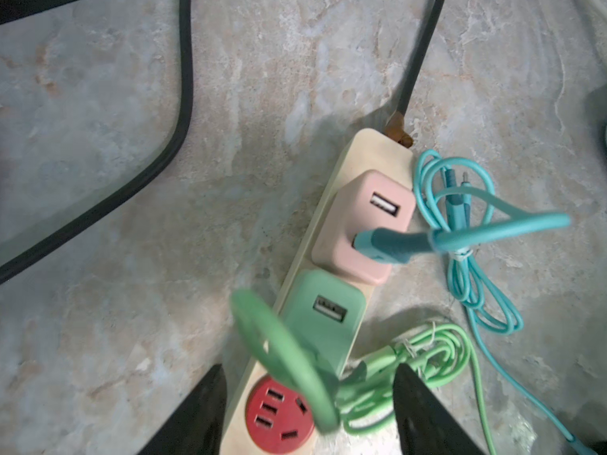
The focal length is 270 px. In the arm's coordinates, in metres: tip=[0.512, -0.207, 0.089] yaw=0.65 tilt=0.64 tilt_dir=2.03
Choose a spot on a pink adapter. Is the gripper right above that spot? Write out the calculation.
Pink adapter: at (363, 225)
Going straight down, the gripper lands at: (292, 326)
Offset right in the image ≈ 0.027 m
Offset up in the image ≈ 0.052 m
Image right, in the arm's axes = (cos(yaw), sin(yaw)) = (cos(0.65), sin(0.65)) = (0.796, 0.605)
Image up, in the arm's axes = (-sin(yaw), cos(yaw)) = (-0.605, 0.796)
Move = offset right × image right + offset up × image up = 0.027 × (0.796, 0.605) + 0.052 × (-0.605, 0.796) = (-0.010, 0.058) m
Target = tip + move = (0.512, -0.207) + (-0.010, 0.058) = (0.502, -0.149) m
Length of the move = √((-0.010)² + 0.058²) = 0.059 m
Lined up (within 0.02 m)? 0.059 ≥ 0.02, so no
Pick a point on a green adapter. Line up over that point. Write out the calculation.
Green adapter: at (326, 316)
Going straight down, the gripper lands at: (292, 326)
Offset right in the image ≈ 0.011 m
Offset up in the image ≈ 0.013 m
Image right, in the arm's axes = (cos(yaw), sin(yaw)) = (cos(0.65), sin(0.65)) = (0.796, 0.605)
Image up, in the arm's axes = (-sin(yaw), cos(yaw)) = (-0.605, 0.796)
Move = offset right × image right + offset up × image up = 0.011 × (0.796, 0.605) + 0.013 × (-0.605, 0.796) = (0.001, 0.017) m
Target = tip + move = (0.512, -0.207) + (0.001, 0.017) = (0.513, -0.190) m
Length of the move = √(0.001² + 0.017²) = 0.017 m
Lined up before the move (within 0.02 m)? 0.017 < 0.02, so yes
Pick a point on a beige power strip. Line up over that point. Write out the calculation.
Beige power strip: at (371, 151)
Going straight down, the gripper lands at: (292, 326)
Offset right in the image ≈ 0.045 m
Offset up in the image ≈ 0.101 m
Image right, in the arm's axes = (cos(yaw), sin(yaw)) = (cos(0.65), sin(0.65)) = (0.796, 0.605)
Image up, in the arm's axes = (-sin(yaw), cos(yaw)) = (-0.605, 0.796)
Move = offset right × image right + offset up × image up = 0.045 × (0.796, 0.605) + 0.101 × (-0.605, 0.796) = (-0.025, 0.108) m
Target = tip + move = (0.512, -0.207) + (-0.025, 0.108) = (0.487, -0.099) m
Length of the move = √((-0.025)² + 0.108²) = 0.111 m
Lined up before the move (within 0.02 m)? 0.111 ≥ 0.02, so no
